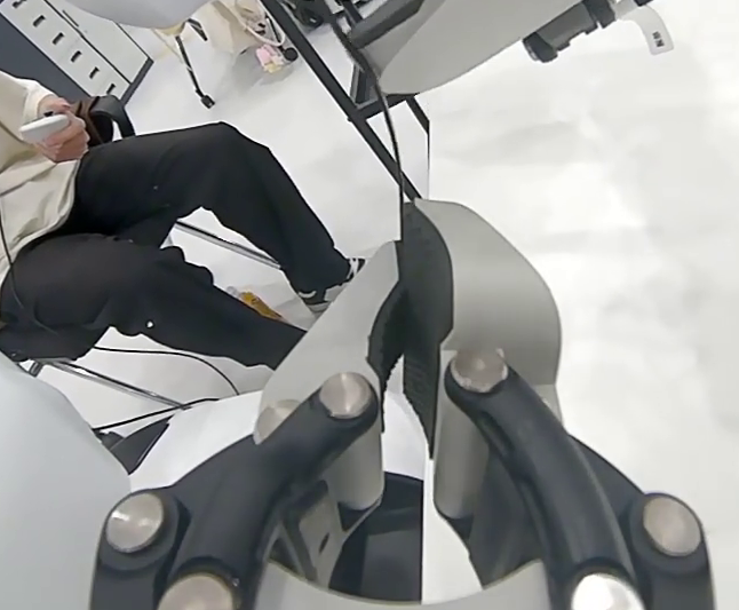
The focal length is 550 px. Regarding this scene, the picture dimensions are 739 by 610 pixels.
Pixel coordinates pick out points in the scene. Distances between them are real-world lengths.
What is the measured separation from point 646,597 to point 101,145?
3.153 ft

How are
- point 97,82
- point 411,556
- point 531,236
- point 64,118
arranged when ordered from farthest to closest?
point 97,82, point 64,118, point 411,556, point 531,236

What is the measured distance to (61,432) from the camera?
1.297 feet

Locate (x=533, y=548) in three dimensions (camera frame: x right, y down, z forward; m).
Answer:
(0.019, 0.029, 0.069)

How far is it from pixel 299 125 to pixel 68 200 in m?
0.769

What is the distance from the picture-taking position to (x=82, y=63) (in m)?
1.909

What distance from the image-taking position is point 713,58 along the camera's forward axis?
1.039 ft

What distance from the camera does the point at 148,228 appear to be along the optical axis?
0.877m

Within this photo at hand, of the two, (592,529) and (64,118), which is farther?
(64,118)

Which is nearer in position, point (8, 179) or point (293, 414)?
point (293, 414)

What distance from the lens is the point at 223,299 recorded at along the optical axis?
31.46 inches

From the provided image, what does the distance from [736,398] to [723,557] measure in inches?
2.43

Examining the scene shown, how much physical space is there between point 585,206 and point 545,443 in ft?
0.920

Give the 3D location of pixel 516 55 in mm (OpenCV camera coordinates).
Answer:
(119, -202, 430)

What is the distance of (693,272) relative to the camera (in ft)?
0.876

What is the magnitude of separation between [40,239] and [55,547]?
594 millimetres

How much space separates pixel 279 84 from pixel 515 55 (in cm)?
138.0

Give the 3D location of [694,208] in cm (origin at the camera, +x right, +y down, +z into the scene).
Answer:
(17.4, -4.8, 28.1)

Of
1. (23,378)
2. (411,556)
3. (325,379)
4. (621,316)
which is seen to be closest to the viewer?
(325,379)

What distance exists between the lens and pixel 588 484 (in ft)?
0.227

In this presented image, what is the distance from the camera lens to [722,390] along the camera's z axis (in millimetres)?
237

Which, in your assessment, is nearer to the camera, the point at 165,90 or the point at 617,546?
the point at 617,546

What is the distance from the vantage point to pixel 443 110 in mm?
443
